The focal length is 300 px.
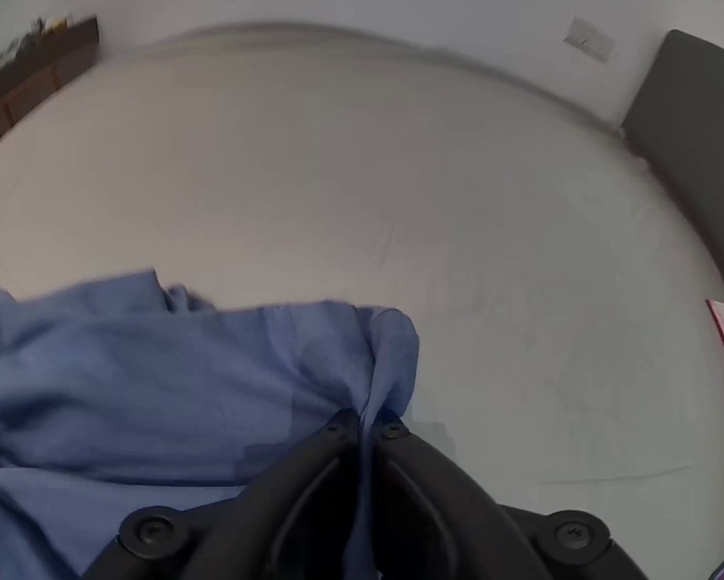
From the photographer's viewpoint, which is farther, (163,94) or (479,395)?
(163,94)

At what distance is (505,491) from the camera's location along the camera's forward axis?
0.142 m

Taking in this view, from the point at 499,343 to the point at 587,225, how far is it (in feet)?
0.871

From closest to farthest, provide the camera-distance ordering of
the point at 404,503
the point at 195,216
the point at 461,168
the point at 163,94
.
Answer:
the point at 404,503
the point at 195,216
the point at 461,168
the point at 163,94

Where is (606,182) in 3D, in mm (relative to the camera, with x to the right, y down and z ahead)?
(489, -216, 433)

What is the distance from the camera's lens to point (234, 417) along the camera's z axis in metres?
0.138

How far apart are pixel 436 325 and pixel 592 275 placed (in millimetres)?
215

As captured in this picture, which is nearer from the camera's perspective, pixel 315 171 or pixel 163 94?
pixel 315 171

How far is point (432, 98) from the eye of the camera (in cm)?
47.3

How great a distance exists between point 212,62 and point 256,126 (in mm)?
452

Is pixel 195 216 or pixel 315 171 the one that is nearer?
pixel 195 216

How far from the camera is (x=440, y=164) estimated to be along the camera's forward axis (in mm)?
328

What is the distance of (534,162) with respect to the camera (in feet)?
1.274

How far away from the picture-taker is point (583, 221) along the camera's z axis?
1.050 ft

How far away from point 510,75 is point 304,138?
893 mm

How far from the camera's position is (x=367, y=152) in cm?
31.8

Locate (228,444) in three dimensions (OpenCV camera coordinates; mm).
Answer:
(-71, 81, 132)

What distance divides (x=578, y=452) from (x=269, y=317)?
23.6cm

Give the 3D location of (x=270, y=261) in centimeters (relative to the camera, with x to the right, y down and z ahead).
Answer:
(-6.9, -2.1, 21.7)

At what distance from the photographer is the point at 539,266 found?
25.4 cm

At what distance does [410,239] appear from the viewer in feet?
0.813

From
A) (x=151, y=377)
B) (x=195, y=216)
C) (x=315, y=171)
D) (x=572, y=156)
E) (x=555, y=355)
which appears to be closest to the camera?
(x=151, y=377)

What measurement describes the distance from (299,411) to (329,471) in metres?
0.074
